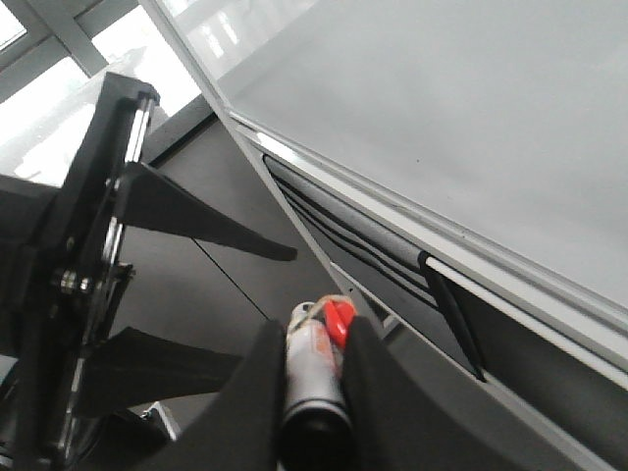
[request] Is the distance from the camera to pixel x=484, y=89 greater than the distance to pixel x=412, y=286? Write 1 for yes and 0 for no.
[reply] 0
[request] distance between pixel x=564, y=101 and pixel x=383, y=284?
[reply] 551mm.
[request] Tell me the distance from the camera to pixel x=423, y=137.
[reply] 328mm.
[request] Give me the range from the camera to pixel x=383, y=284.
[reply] 742mm.
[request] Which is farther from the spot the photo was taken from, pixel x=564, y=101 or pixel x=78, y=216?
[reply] Pixel x=564, y=101.
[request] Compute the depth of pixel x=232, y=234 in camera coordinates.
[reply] 189mm.
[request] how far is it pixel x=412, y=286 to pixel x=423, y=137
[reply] 313mm.
